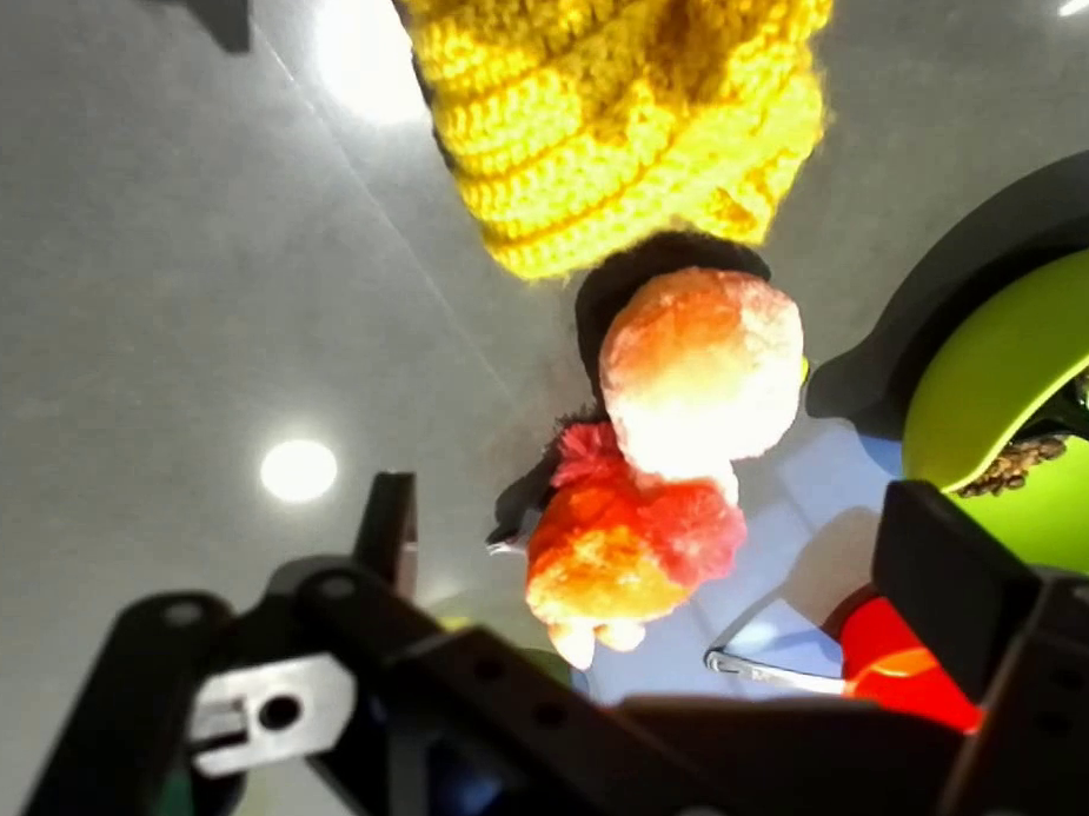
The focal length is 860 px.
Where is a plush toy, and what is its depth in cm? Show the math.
Pixel: (658, 502)
Endpoints: (565, 430), (736, 500)
Span in pixels = √((736 - 565)² + (500 - 430)²) = 185 px
Physical span ≈ 8.2 cm
Distance from the camera = focal length · physical span / span in pixels = 860 · 8.2 / 185 = 38.1 cm
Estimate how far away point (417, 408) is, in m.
0.384
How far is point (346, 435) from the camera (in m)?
0.385
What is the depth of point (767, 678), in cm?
56.4
